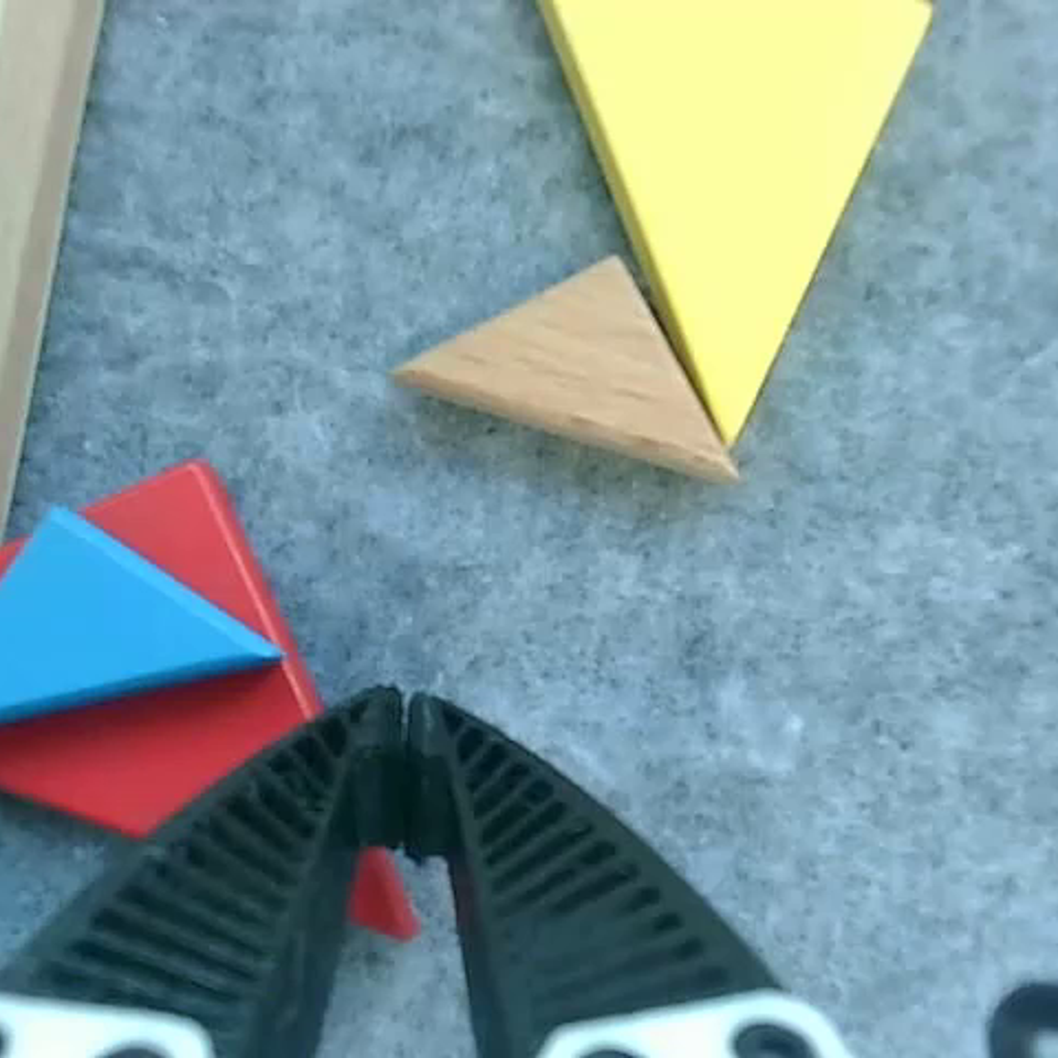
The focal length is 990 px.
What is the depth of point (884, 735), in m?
0.130
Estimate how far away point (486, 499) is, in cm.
13.7
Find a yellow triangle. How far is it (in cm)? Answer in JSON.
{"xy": [735, 111], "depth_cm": 13.8}
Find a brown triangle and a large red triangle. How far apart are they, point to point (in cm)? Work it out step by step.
Brown triangle: pixel (578, 364), depth ≈ 12.9 cm
Large red triangle: pixel (122, 761), depth ≈ 12.3 cm
Difference in the image plane ≈ 7.6 cm
Depth difference = 12.9 − 12.3 = 0.6 cm
Straight-line distance = √(difference in the image plane² + depth difference²) = √(7.6² + 0.6²) = 7.6 cm
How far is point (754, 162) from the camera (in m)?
0.136
